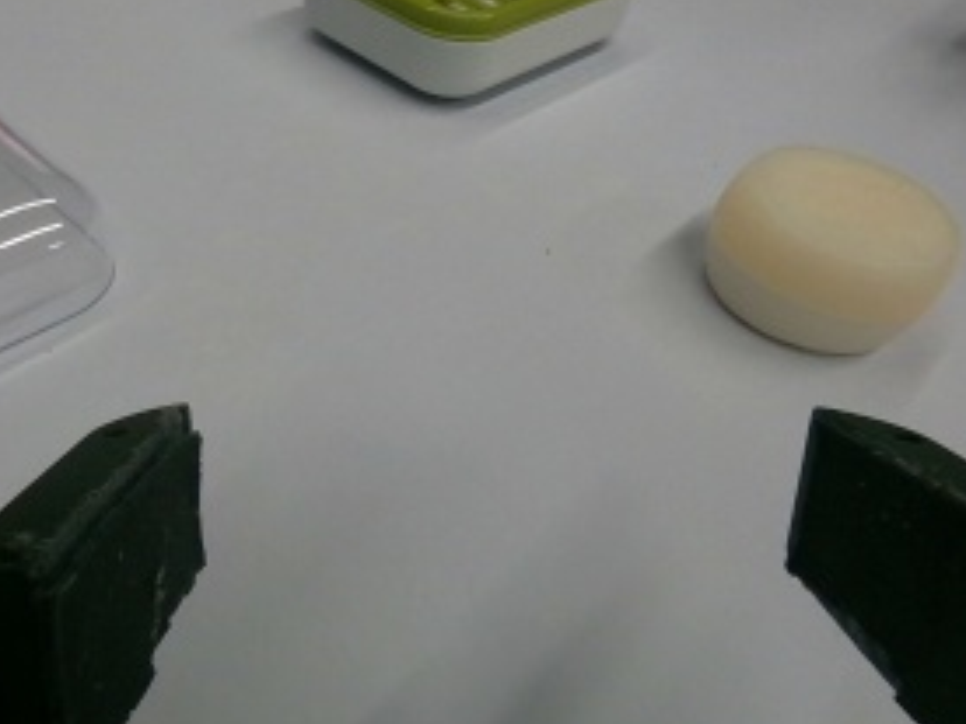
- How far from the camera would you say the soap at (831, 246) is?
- Around 208 mm
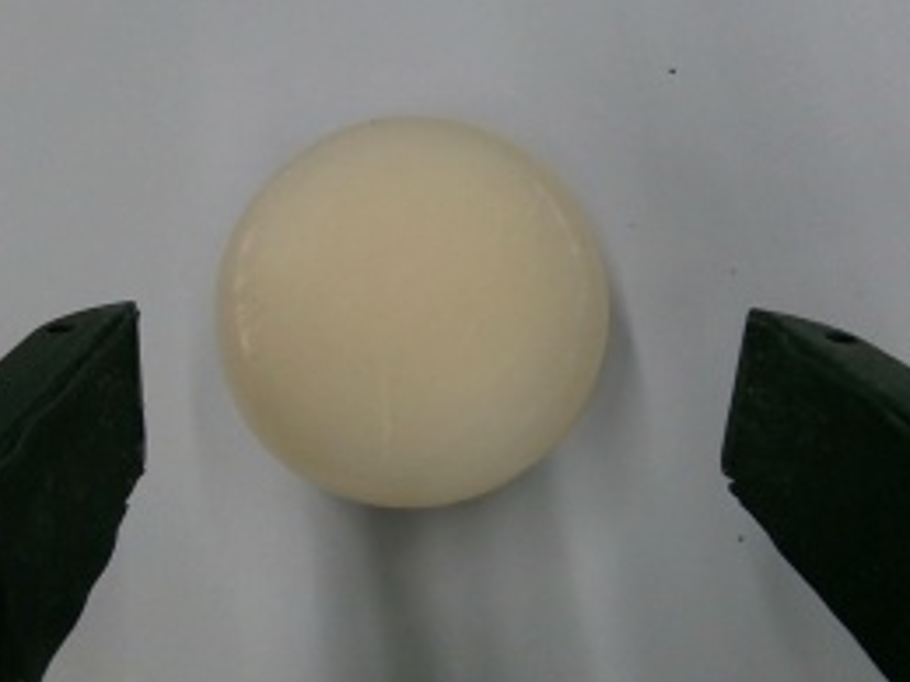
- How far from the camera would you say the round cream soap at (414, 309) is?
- Around 118 mm
